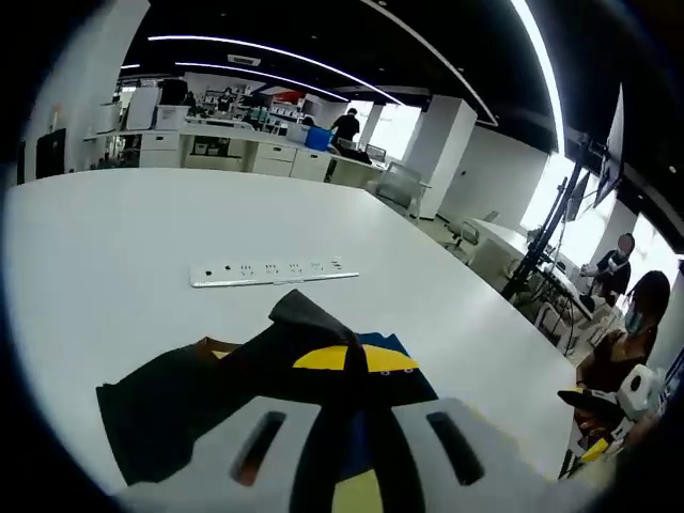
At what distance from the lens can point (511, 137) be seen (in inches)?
138.55

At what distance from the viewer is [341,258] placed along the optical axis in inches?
17.69

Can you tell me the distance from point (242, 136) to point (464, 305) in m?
2.232

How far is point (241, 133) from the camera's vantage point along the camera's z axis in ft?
6.512

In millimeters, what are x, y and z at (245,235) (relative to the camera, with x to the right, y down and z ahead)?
(-205, -30, 397)

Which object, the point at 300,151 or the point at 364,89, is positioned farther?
the point at 364,89

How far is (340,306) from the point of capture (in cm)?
32.9

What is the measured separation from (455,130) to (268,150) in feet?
11.317

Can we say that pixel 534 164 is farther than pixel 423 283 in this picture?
Yes

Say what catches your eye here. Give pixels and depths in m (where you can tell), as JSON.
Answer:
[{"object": "dark fabric", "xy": [203, 390], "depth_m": 0.143}, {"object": "table", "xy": [107, 257]}, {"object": "seated person", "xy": [625, 343]}, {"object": "white power strip", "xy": [273, 273], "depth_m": 0.338}]

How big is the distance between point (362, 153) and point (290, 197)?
7.171ft

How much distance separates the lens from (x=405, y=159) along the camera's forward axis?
4.728 m

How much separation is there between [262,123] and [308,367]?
5699 mm

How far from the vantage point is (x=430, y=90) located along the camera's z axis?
3.742 m

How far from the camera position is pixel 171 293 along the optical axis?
220 millimetres

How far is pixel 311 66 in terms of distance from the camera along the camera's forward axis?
421.1 cm

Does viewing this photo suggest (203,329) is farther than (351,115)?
No

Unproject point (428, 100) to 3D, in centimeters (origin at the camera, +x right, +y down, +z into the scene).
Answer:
(180.3, -358.1, 430.0)
